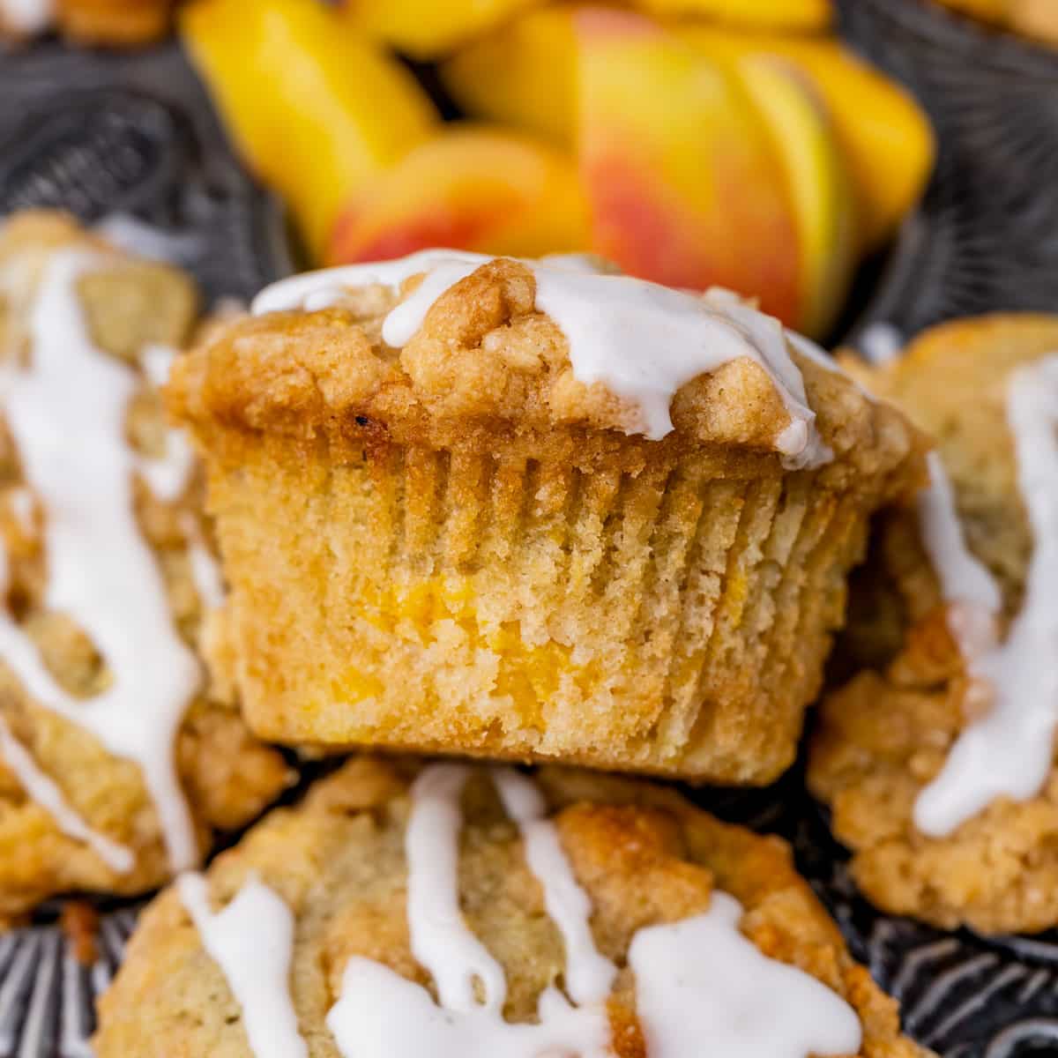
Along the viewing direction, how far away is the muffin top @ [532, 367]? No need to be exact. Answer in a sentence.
From where the picture was taken, the muffin top @ [532, 367] is about 0.16 m away.

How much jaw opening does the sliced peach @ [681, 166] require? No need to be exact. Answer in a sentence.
The true width of the sliced peach @ [681, 166] is 0.03 m.

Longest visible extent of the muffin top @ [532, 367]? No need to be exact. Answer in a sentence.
The real-world length of the muffin top @ [532, 367] comes to approximately 0.07 m.

